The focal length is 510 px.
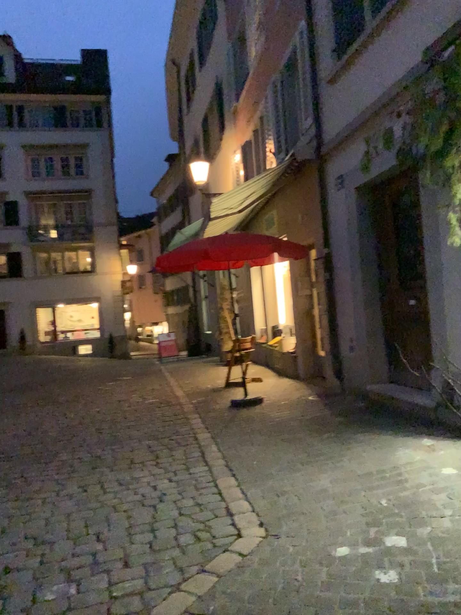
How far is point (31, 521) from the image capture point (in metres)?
3.29

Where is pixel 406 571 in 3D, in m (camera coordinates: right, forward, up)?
(0.79, 2.30, -1.22)

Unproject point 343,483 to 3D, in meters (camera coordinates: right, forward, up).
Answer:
(0.75, 3.38, -1.20)

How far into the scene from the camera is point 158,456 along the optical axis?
14.6ft

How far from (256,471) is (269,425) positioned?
1.19m

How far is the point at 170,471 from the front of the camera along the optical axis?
13.3 feet

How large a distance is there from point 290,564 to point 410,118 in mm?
3158

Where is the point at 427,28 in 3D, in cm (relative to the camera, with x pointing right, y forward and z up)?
(159, 410, 218)

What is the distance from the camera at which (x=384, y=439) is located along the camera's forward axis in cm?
411

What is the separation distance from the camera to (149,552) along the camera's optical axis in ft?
9.06

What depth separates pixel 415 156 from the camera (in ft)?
12.4

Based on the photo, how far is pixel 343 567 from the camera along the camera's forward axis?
94.5 inches

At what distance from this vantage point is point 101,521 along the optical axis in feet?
10.6

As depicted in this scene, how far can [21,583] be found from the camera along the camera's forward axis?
255 centimetres

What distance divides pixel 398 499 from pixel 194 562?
1259 mm
